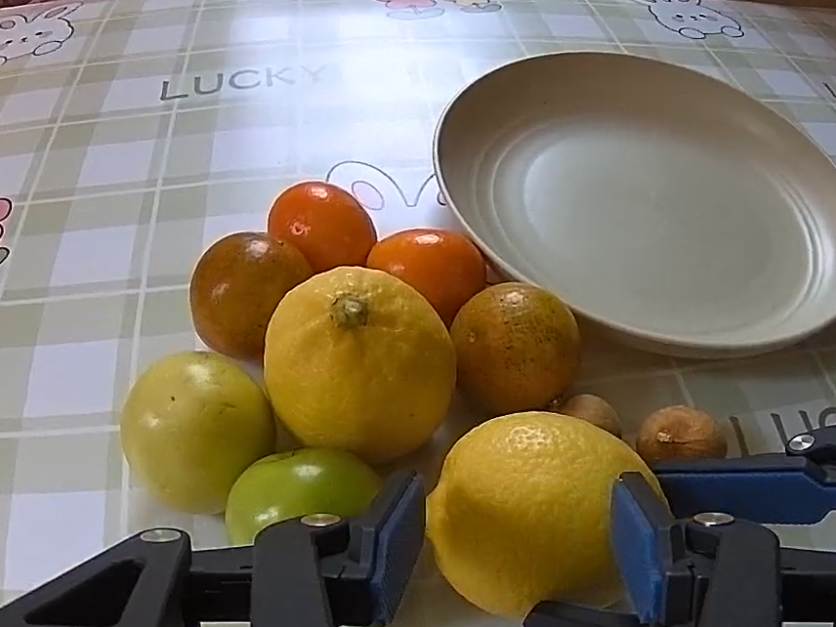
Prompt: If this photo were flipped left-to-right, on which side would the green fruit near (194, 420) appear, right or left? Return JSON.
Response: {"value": "right"}

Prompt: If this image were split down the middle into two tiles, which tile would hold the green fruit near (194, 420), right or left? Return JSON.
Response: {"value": "left"}

